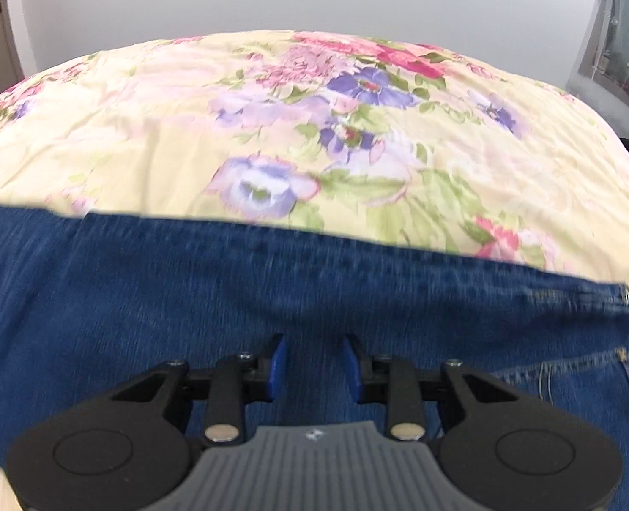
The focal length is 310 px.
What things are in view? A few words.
Blue denim garment, yellow floral fabric, gripper, pale wall
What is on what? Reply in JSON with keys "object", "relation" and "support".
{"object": "blue denim garment", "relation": "on", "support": "floral fabric"}
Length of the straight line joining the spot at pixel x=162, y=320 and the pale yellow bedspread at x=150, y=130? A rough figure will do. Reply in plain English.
The Euclidean distance from the spot at pixel x=162, y=320 to the pale yellow bedspread at x=150, y=130 measures 218 mm.
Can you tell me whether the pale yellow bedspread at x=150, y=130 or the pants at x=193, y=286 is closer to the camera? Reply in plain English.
Of the pants at x=193, y=286 and the pale yellow bedspread at x=150, y=130, the one nearer the lens is the pants.
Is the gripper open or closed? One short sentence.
The gripper is open.
